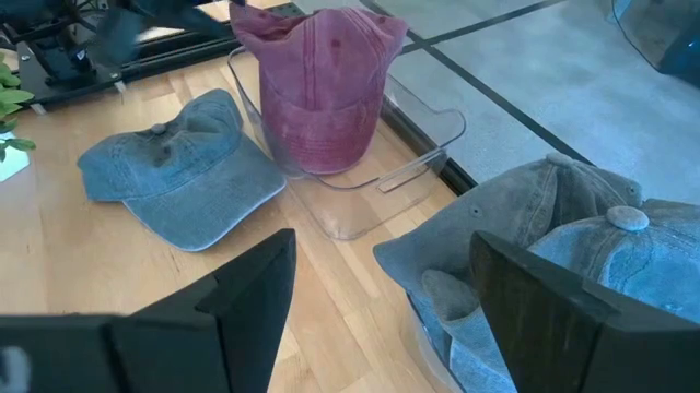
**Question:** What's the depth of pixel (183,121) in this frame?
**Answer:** approx. 0.434 metres

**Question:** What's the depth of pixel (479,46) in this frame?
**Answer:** approx. 2.285 metres

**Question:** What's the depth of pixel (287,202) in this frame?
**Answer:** approx. 0.416 metres

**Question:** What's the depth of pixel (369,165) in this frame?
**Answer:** approx. 0.456 metres

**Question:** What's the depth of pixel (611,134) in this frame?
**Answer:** approx. 1.817 metres

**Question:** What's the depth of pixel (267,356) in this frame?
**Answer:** approx. 0.083 metres

